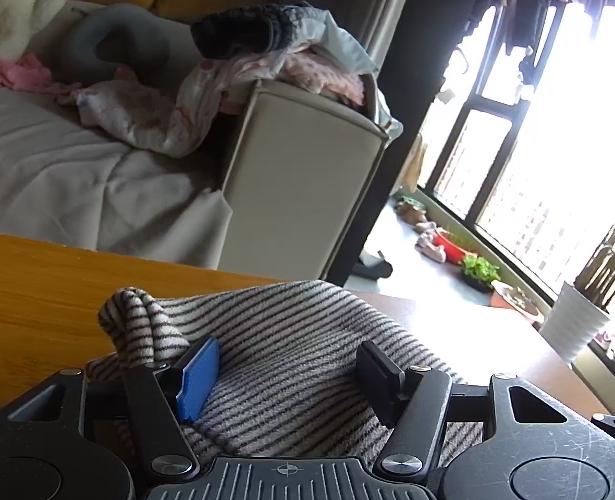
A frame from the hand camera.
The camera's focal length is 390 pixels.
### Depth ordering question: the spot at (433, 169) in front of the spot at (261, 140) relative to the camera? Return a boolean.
false

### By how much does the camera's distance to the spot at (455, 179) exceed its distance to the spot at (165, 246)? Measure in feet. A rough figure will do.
9 feet

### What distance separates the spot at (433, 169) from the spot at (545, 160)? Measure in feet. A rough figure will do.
4 feet

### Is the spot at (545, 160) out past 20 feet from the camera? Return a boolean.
false

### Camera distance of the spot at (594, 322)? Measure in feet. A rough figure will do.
5 feet

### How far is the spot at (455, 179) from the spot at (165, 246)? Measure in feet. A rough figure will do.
10 feet

